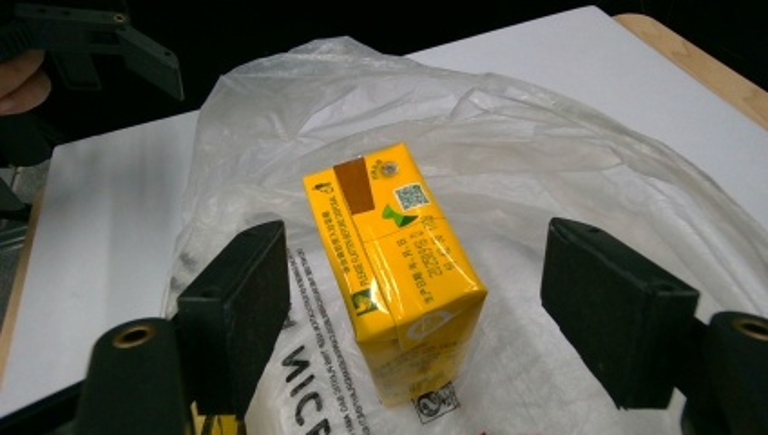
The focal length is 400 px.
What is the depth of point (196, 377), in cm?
6.7
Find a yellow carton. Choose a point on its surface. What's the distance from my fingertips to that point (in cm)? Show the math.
Where the fingertips would meet: at (414, 240), depth: about 11.2 cm
Yellow carton: at (412, 287), depth: about 11.3 cm
Forward = object depth - fingertip depth = 11.3 - 11.2 = 0.1 cm
Right of the fingertips: about -0.1 cm
Down from the fingertips: about 1.3 cm
Total distance = sqrt(forward^2 + right^2 + down^2) = sqrt(0.1^2 + (-0.1)^2 + 1.3^2) = 1.3 cm
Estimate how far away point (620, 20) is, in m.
0.397
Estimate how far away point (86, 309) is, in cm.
23.7
